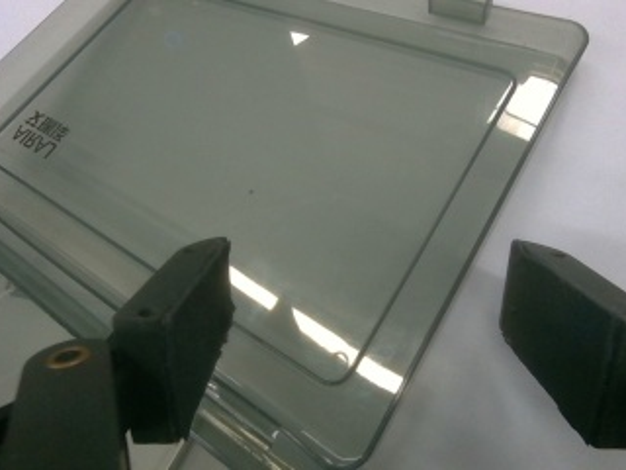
Q1. Which one is more in the foreground, the lid located at <257, 167> or the point at <499, 147>?
A1. the point at <499, 147>

Q2. How far from the camera would you say the point at <407, 85> is?
A2. 14.4 centimetres

Q3. Checking: how far is the point at <523, 106> from my camera right now?
A3. 12.8 centimetres

